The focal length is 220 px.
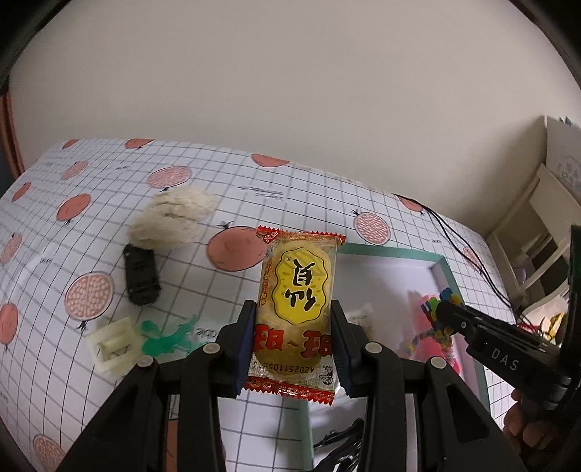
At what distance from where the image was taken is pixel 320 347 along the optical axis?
0.325ft

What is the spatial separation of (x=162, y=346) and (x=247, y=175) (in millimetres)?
274

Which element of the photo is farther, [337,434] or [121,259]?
[121,259]

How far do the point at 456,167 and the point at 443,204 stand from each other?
103 millimetres

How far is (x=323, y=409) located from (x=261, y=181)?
1.012ft

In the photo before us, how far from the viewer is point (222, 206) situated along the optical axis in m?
0.28

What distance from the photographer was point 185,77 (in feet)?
0.97

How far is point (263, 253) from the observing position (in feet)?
0.81

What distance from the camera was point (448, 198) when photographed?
427 mm

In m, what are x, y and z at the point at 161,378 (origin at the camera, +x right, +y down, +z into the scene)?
(-0.046, 0.047, 0.061)

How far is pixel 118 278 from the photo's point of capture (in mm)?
184

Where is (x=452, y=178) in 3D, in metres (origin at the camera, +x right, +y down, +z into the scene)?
(0.371, -0.163, 0.390)

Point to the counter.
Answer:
(218, 203)

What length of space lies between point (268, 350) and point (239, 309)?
0.11 m

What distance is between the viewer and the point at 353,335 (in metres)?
0.09

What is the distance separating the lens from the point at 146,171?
297 millimetres

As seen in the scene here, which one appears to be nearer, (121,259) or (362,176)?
(121,259)

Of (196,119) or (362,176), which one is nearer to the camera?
(196,119)
